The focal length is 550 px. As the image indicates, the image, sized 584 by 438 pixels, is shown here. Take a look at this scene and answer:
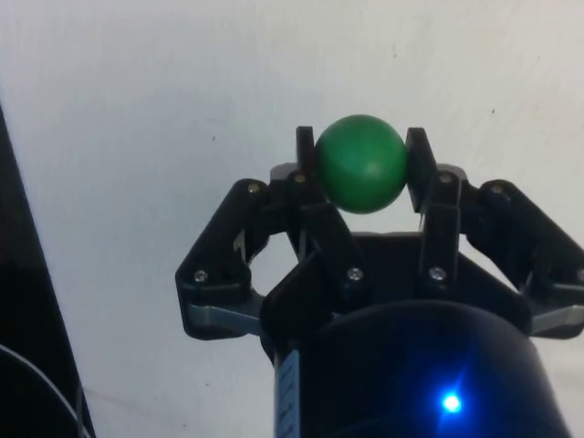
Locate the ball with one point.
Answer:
(360, 163)

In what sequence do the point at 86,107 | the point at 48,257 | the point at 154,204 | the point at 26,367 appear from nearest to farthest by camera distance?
the point at 86,107
the point at 154,204
the point at 48,257
the point at 26,367

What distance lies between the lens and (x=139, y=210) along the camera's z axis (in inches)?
21.11

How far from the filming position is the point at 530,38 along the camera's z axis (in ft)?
1.418

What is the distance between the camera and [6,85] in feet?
1.551

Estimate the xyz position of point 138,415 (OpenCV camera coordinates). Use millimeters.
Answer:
(-197, 237, 709)

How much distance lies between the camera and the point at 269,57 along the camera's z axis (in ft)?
1.472

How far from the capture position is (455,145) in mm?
484

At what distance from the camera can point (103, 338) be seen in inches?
25.03

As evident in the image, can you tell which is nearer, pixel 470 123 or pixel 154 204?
pixel 470 123

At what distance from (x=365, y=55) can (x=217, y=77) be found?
0.399 feet

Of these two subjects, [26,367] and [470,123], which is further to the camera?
[26,367]

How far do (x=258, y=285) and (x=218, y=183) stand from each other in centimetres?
12.5

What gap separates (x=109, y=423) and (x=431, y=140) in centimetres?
53.8

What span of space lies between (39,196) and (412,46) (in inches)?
14.42

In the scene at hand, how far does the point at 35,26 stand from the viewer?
1.458 ft

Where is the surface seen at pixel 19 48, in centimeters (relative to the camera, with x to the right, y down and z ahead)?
(-22.3, -14.6, 45.5)

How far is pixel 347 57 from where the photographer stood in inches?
17.54
